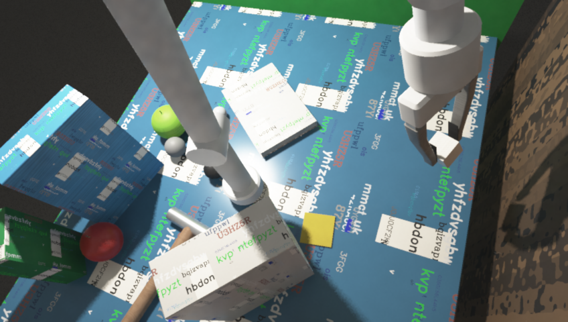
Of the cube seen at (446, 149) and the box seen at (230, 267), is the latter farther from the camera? No.
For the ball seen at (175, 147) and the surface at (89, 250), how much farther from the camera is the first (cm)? Just about 9.3 cm.
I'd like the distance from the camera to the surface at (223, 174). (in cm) Looks like 53.8 cm.
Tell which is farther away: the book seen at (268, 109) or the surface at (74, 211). Probably the book seen at (268, 109).
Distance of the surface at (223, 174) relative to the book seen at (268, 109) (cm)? Just about 21.4 cm.
